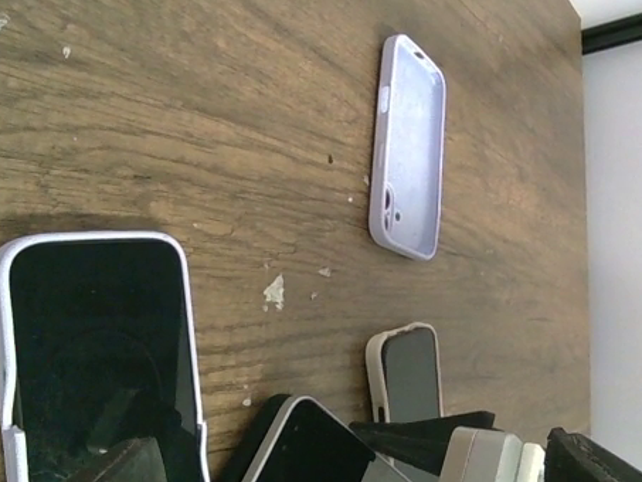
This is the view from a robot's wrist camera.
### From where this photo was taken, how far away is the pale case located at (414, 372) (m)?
Roughly 0.37 m.

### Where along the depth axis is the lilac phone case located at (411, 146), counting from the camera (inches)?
Around 16 in.

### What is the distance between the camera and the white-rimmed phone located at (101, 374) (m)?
0.21 m.

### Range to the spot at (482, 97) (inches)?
That's 21 in.

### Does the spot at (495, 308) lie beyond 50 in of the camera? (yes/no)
no

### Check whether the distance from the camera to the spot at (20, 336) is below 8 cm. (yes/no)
no

